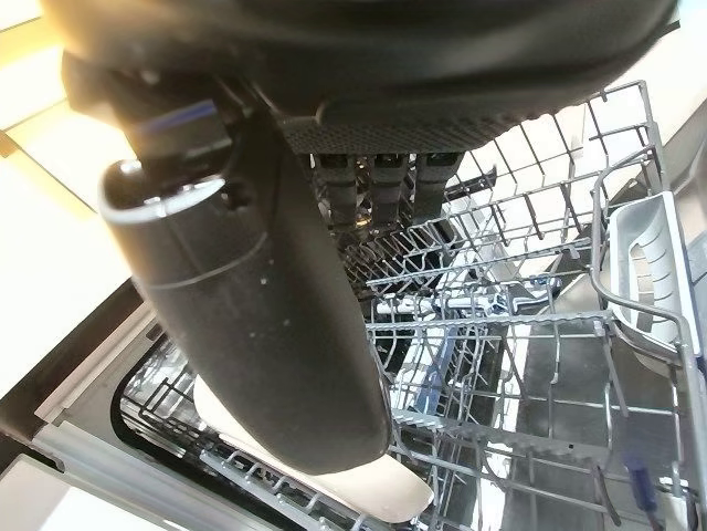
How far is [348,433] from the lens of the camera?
0.085m

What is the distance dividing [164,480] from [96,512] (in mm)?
87

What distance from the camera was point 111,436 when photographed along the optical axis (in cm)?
27.0

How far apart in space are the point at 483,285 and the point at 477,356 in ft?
0.265

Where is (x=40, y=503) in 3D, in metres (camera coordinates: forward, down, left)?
(0.185, 0.128, 0.175)

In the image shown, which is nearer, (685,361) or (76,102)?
(76,102)

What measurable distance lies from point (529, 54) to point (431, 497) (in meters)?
0.244

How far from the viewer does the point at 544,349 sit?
311 mm

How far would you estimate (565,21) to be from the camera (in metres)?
0.046

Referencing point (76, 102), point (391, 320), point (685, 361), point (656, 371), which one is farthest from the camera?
point (391, 320)

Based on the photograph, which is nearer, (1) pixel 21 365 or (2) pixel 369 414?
(2) pixel 369 414

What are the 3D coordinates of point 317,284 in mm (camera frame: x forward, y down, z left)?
(66, 2, 7)

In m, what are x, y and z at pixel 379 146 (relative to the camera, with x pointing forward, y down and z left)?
(0.073, -0.028, -0.006)

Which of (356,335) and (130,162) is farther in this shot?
(356,335)

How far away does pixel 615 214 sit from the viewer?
0.974 feet

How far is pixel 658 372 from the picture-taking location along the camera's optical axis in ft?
0.764

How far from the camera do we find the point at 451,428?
225 mm

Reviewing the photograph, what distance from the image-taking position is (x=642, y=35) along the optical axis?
0.166 ft

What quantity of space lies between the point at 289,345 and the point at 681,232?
1.129ft

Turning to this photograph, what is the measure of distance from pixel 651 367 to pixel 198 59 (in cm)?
31.6

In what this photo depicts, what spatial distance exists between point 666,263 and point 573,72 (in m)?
0.301

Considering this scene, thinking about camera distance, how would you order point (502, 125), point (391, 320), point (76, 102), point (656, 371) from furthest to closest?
1. point (391, 320)
2. point (656, 371)
3. point (502, 125)
4. point (76, 102)

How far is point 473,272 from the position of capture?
1.393 ft
